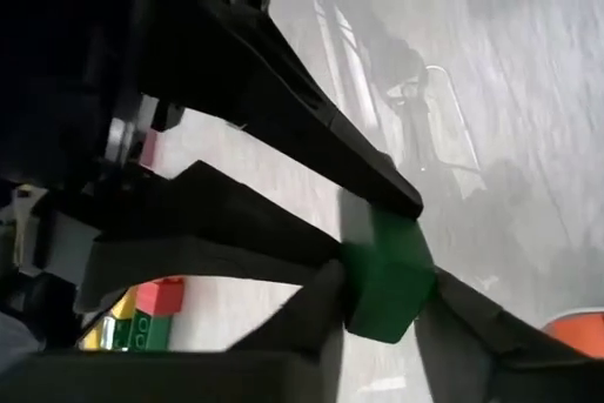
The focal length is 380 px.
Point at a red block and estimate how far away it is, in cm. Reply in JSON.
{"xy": [160, 293], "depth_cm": 35.6}
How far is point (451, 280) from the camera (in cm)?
8.9
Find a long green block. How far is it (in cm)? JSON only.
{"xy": [388, 260], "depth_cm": 8.5}
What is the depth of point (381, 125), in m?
0.287
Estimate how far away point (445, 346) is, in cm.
7.6
